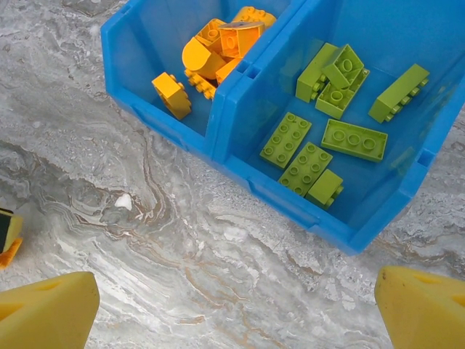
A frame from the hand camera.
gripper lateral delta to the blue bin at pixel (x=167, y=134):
left: 0.073 m
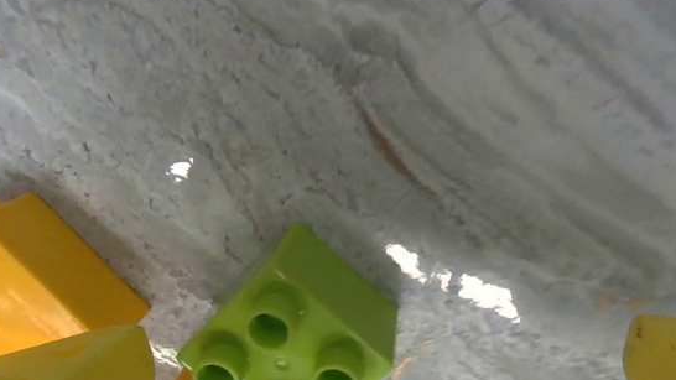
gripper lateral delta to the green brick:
left: 0.018 m
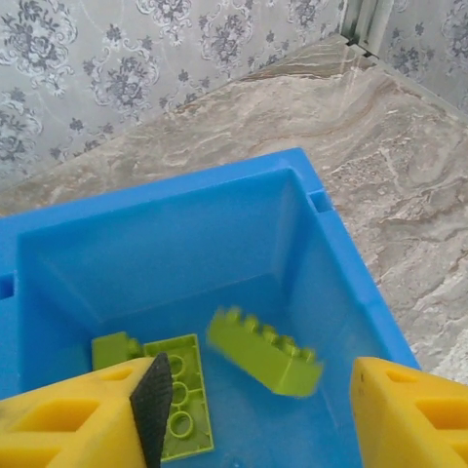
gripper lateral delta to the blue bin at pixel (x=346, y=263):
right: 0.038 m
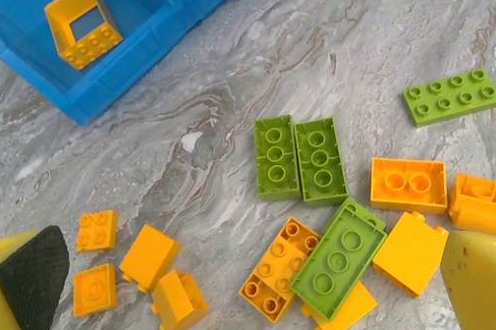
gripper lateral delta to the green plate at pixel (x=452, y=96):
right: 0.157 m
